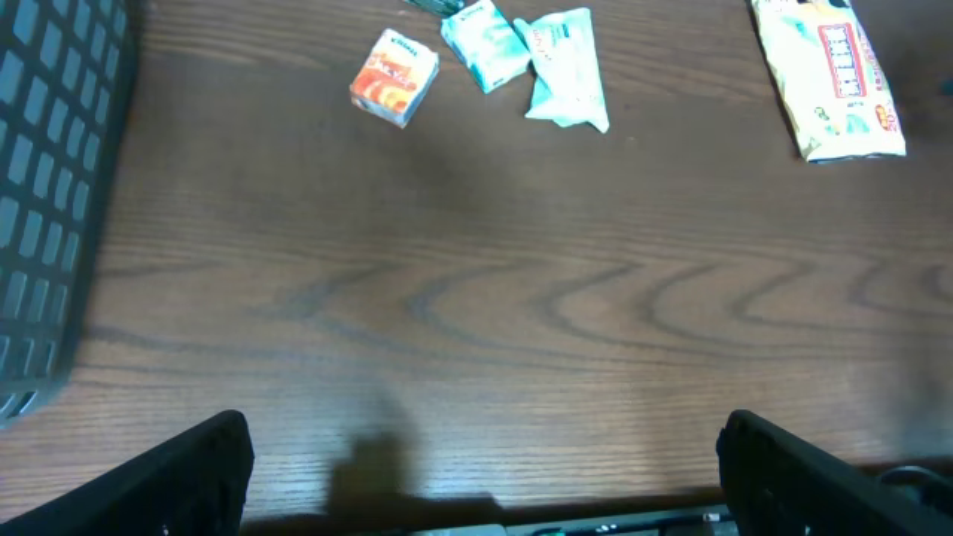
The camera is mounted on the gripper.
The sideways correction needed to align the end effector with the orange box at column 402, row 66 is 6.7 cm to the left.
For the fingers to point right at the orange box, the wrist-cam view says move up.
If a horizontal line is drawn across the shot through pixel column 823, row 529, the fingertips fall above it.
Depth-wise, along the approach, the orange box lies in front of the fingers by 38.5 cm.
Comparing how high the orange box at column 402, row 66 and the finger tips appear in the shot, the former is higher.
